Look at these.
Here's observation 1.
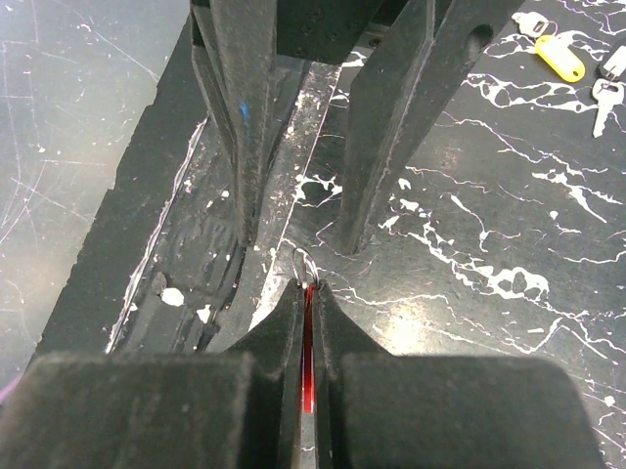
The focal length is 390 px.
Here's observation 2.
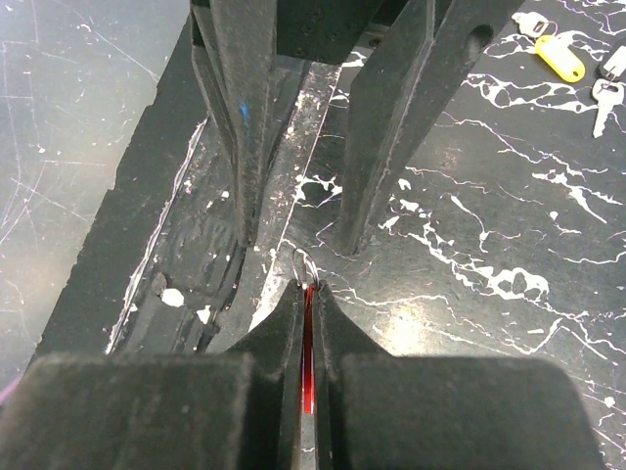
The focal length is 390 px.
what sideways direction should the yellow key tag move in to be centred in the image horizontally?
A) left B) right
A)
